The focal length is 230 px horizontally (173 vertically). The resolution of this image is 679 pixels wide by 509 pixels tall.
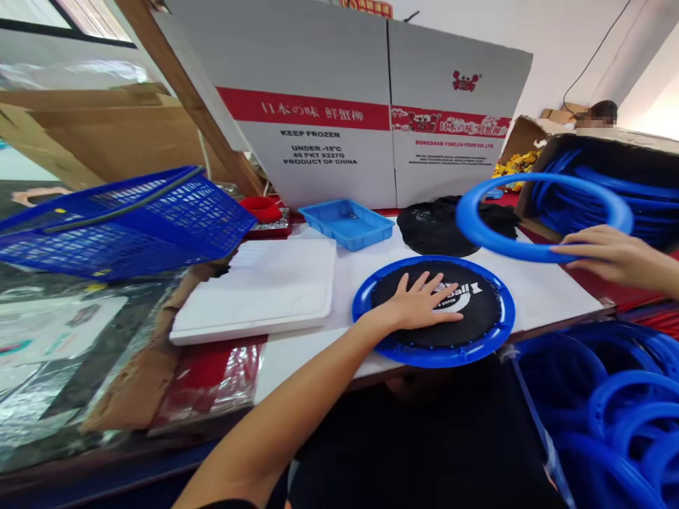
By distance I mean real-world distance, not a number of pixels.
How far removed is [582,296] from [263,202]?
79.6 cm

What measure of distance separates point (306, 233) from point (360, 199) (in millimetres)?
186

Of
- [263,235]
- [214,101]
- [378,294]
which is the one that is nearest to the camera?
[378,294]

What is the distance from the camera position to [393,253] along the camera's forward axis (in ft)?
1.832

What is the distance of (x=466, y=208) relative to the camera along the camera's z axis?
1.202ft

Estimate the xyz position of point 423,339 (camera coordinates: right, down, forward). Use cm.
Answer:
(11.7, 17.7, 34.5)

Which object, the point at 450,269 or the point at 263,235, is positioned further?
the point at 263,235

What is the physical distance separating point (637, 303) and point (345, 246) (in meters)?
0.710

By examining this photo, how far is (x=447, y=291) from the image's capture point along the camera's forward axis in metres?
0.408

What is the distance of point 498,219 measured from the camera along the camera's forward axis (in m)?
0.525

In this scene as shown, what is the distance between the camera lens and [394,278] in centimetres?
46.3

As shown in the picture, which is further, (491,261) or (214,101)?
(214,101)

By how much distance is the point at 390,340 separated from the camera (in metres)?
0.359

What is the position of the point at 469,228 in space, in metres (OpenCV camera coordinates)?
(0.199, -0.059, 0.342)

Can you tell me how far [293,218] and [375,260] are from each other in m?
0.302

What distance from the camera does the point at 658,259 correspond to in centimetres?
12.6

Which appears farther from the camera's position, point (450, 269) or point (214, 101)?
point (214, 101)

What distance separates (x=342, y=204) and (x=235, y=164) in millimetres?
225

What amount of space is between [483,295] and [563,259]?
0.191 m

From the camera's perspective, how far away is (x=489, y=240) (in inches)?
11.95

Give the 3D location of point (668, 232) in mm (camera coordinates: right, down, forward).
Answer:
(713, -69, 256)

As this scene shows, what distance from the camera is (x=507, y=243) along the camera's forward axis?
0.917ft

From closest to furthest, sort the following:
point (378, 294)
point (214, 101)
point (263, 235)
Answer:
point (378, 294) → point (214, 101) → point (263, 235)
